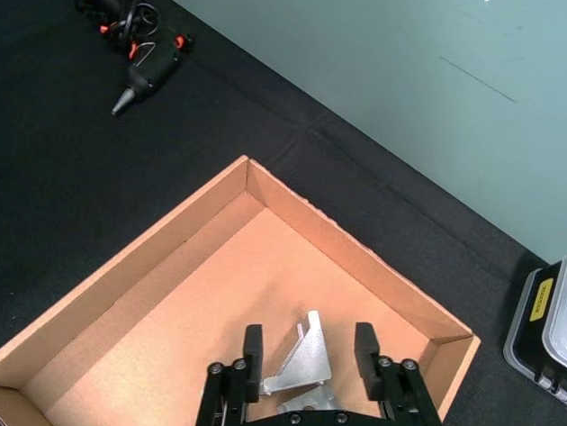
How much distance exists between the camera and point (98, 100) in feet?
1.04

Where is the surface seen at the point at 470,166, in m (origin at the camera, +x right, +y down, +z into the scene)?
(0.320, -0.080, 0.605)

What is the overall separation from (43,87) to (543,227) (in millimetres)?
715

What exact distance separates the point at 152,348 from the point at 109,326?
3.2 centimetres

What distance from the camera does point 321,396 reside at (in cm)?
21.8

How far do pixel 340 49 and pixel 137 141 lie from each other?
0.46 metres

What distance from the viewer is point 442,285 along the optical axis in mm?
280

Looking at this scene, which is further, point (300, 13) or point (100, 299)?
point (300, 13)

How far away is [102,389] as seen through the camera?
208mm

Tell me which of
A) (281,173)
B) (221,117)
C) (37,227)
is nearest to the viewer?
(37,227)

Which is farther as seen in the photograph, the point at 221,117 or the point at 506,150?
the point at 506,150

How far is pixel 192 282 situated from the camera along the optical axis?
0.814 feet

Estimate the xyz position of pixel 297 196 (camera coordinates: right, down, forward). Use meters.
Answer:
(0.010, -0.012, 0.252)

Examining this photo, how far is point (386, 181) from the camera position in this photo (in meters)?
0.32

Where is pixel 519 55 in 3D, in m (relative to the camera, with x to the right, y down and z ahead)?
(0.304, -0.203, 0.453)

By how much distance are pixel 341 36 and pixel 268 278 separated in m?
0.51

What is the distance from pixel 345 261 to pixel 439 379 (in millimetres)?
96

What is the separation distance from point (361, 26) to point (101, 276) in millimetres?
553

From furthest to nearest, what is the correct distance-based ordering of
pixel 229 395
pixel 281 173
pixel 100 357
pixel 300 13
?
pixel 300 13
pixel 281 173
pixel 100 357
pixel 229 395

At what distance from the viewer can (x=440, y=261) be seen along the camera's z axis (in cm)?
29.1

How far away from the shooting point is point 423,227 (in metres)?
0.30

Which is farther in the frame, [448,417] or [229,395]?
[448,417]

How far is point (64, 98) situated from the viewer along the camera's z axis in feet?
1.02
